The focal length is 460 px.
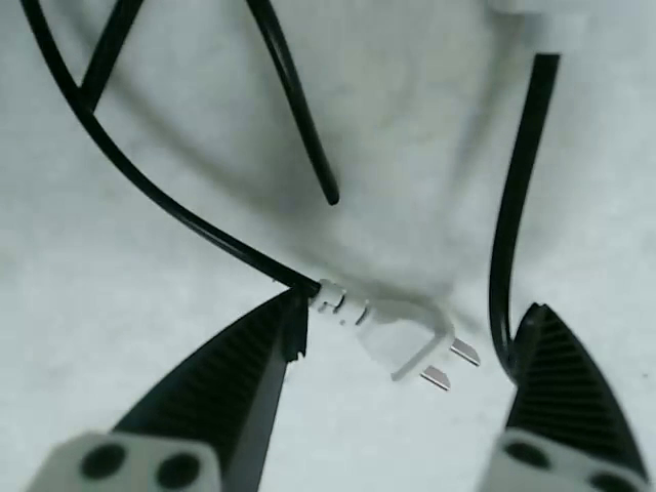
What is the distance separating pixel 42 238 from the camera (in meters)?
0.129

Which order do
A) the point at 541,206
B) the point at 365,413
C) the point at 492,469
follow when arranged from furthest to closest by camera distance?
the point at 365,413, the point at 541,206, the point at 492,469

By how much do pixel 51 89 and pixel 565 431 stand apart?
13.0 cm

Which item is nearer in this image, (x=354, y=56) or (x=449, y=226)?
(x=354, y=56)

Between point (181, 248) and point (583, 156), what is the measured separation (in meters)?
0.112

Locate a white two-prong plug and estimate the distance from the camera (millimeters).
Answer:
[395,335], 137 millimeters

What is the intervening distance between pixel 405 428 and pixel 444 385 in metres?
0.024

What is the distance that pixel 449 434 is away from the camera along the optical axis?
0.170m

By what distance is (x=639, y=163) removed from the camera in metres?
0.126

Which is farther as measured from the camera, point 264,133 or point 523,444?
point 264,133

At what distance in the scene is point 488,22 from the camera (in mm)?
108

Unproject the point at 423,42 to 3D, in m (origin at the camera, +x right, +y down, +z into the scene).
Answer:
(0.024, -0.046, 0.110)

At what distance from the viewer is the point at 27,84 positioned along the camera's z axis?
0.362ft

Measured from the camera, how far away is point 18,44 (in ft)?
0.348

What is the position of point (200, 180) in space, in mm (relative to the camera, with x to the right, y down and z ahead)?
(-32, -15, 123)

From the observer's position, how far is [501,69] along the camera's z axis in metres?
0.113

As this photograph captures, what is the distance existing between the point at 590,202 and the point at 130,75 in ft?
0.411

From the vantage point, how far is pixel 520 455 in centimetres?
7.4
